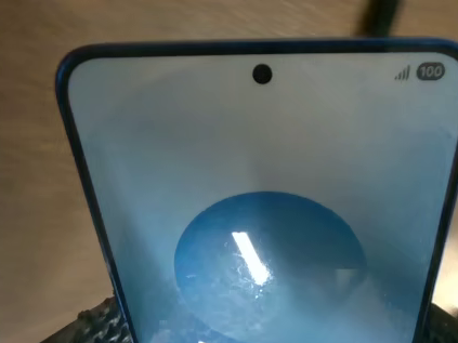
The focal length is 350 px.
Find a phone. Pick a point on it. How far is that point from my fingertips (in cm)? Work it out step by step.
Where the fingertips would meet: pixel (277, 319), depth: about 9.5 cm
Phone: pixel (270, 152), depth: about 6.8 cm
Forward = object depth - fingertip depth = 6.8 - 9.5 = -2.7 cm
Right of the fingertips: about -0.1 cm
Down from the fingertips: about -4.2 cm
Total distance = sqrt(forward^2 + right^2 + down^2) = sqrt((-2.7)^2 + (-0.1)^2 + (-4.2)^2) = 5.0 cm
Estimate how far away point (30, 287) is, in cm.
12.6
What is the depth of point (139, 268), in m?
0.080
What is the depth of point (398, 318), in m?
0.085
